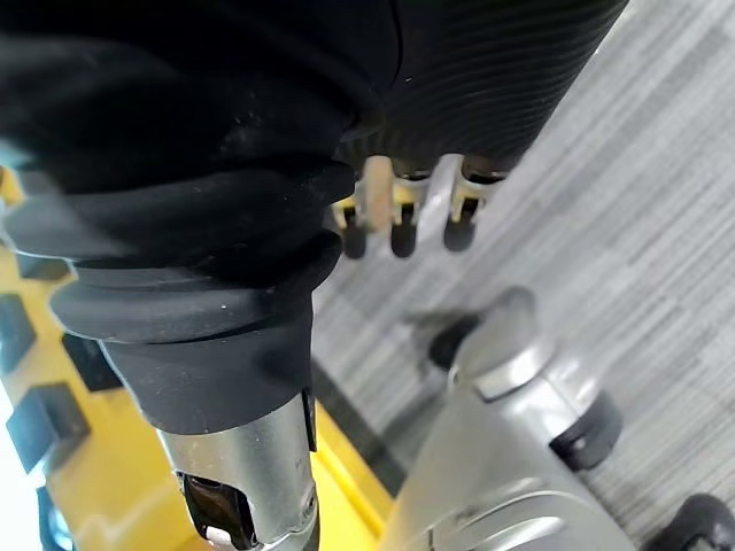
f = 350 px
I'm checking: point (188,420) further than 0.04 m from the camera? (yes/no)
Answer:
Yes
